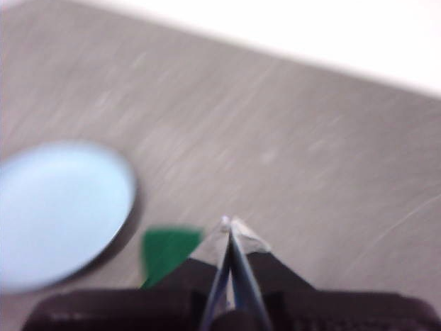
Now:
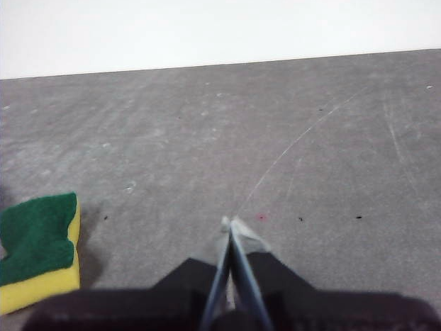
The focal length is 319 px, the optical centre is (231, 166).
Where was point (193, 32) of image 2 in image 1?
[325, 37]
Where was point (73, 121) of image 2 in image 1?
[193, 112]
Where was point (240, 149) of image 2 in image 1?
[343, 214]
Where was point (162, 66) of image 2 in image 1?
[279, 58]
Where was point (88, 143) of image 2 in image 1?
[205, 149]
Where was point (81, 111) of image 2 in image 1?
[200, 100]
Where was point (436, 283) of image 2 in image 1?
out of view
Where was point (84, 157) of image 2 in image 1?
[202, 167]
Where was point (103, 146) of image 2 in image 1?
[218, 158]
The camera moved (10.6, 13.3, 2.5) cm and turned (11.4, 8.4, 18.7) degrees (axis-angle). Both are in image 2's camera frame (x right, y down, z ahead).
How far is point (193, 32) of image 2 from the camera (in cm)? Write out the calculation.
In image 1: (325, 37)
Lens distortion: small
With the camera's turn undone = (325, 37) rotated by (-11.4, -8.4, -18.7) degrees = (240, 94)
Parallax in y = 94 - 32 = 62 px
Pixels from centre = 94 - 166 = -72 px
Depth = (focal length * move down - pixels from centre * move ahead) / parallax = (319 * 13.3 - (-72) * 2.5) / 62 = (4242.7 - (-180)) / 62 = 4422.7 / 62 = 71.3 cm
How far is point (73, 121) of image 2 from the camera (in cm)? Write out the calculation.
In image 1: (193, 112)
Lens distortion: small
With the camera's turn undone = (193, 112) rotated by (-11.4, -8.4, -18.7) degrees = (140, 197)
Parallax in y = 197 - 121 = 76 px
Pixels from centre = 197 - 166 = 31 px
Depth = (focal length * move down - pixels from centre * move ahead) / parallax = (319 * 13.3 - 31 * 2.5) / 76 = (4242.7 - 77.5) / 76 = 4165.2 / 76 = 54.8 cm
